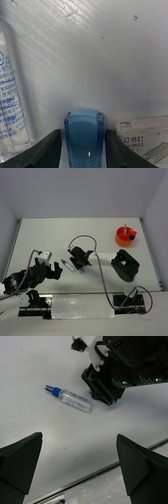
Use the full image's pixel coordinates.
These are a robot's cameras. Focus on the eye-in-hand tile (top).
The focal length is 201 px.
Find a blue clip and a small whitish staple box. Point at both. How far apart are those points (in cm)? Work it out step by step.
Blue clip: pixel (84, 159), depth ≈ 14.0 cm
Small whitish staple box: pixel (160, 139), depth ≈ 13.1 cm
Difference in the image plane ≈ 5.2 cm
Depth difference = 14.0 − 13.1 = 0.9 cm
Straight-line distance = √(difference in the image plane² + depth difference²) = √(5.2² + 0.9²) = 5.3 cm
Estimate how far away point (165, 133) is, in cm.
13.0
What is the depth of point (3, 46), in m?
0.11
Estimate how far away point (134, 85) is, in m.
0.14
